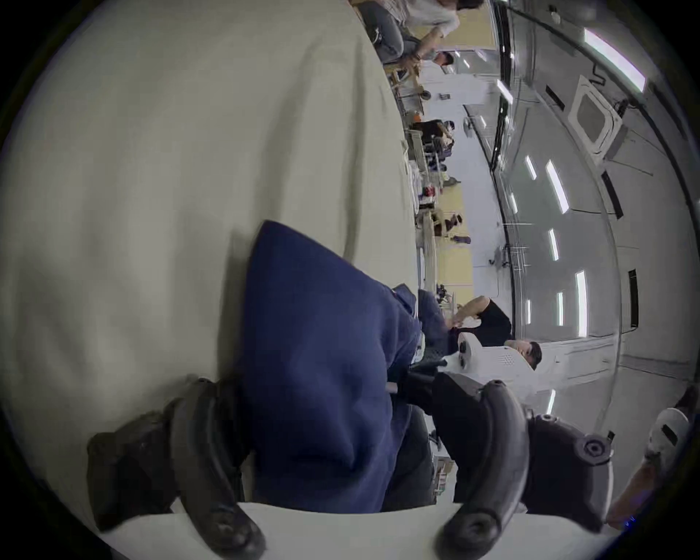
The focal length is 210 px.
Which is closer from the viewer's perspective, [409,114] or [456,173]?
[409,114]

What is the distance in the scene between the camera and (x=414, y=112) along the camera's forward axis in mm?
5628

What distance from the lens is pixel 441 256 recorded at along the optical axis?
4.65 meters

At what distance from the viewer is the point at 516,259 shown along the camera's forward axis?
6.60 meters

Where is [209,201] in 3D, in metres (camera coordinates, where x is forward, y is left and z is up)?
(0.073, 0.062, 0.035)

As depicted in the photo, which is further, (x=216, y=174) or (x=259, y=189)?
(x=259, y=189)

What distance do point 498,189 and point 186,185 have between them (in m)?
10.41

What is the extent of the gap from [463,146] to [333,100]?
32.694ft

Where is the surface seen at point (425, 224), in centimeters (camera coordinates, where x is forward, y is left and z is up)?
(300.1, -117.3, 88.3)

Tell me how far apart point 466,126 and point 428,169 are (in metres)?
6.08

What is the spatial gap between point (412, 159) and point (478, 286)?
537.7 cm

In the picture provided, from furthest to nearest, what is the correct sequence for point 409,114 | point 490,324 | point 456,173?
point 456,173 > point 409,114 > point 490,324

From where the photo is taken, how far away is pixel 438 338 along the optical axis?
1149 millimetres

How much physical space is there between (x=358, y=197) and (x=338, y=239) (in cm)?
7.8

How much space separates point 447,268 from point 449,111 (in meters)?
6.25

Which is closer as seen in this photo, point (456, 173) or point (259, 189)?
point (259, 189)

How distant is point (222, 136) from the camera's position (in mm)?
72

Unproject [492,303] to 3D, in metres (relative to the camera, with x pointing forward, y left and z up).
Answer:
(1.141, -0.927, -0.147)

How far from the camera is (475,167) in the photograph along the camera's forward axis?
6.89 m

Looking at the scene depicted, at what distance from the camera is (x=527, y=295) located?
5970 mm

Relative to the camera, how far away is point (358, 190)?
0.23 meters

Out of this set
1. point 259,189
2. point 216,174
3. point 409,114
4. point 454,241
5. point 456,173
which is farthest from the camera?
point 456,173

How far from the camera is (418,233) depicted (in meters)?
3.02
